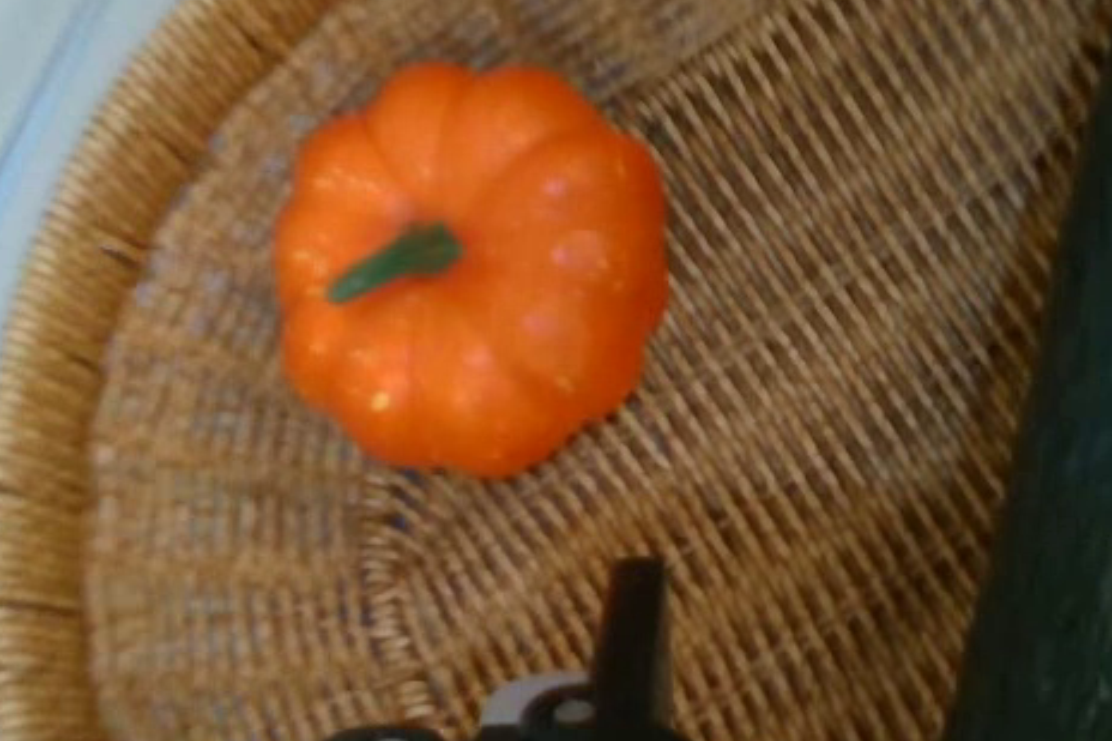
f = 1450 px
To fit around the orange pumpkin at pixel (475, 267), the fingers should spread 7.4 cm.
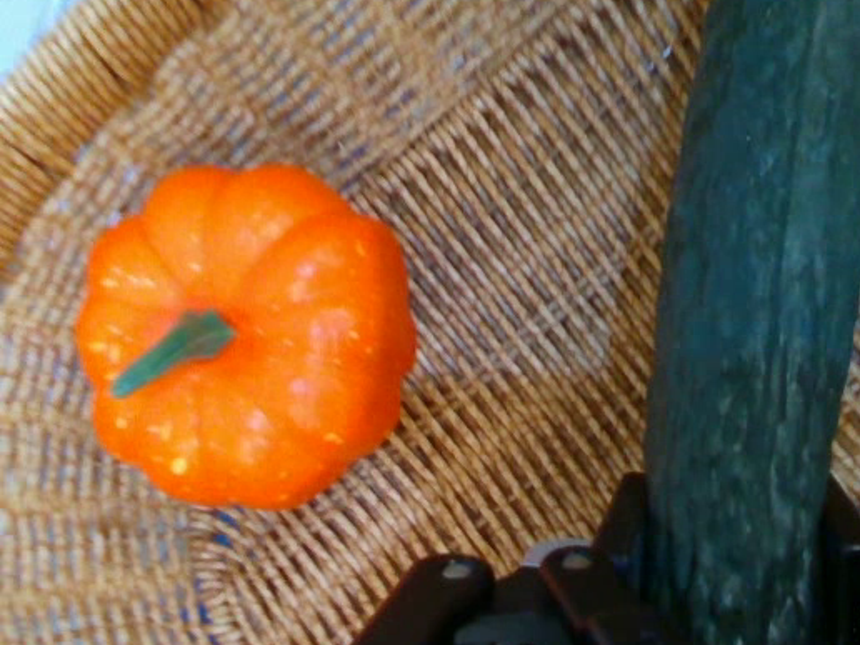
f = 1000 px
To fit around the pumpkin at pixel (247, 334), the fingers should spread 7.4 cm.
